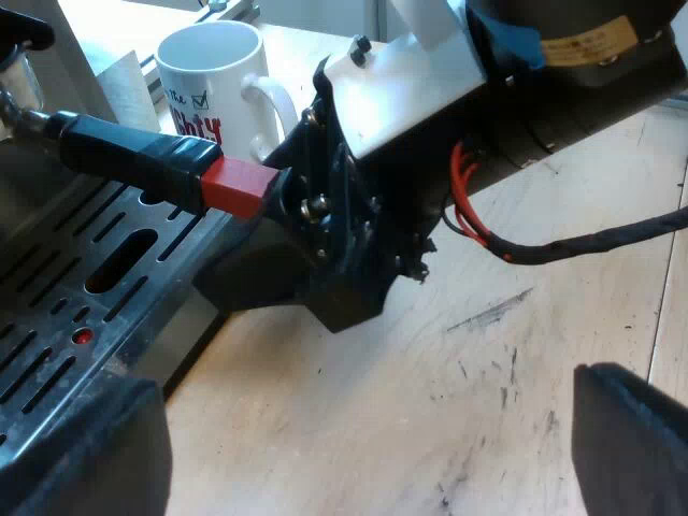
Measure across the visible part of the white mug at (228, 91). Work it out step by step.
Actual span ≈ 7.9 cm
Endpoints: (173, 117), (267, 74)
Apparent span = √((267 − 173)² + (117 − 74)²) = 103 px
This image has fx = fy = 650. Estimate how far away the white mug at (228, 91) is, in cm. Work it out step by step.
Distance from the camera = focal length × actual span / apparent span = 650 × 7.9 / 103 = 49.9 cm
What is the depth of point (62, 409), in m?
0.314
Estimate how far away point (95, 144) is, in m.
0.288
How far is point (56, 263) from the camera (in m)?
0.384
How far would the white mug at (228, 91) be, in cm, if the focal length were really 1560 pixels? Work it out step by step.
Distance from the camera = focal length × actual span / apparent span = 1560 × 7.9 / 103 = 119.7 cm
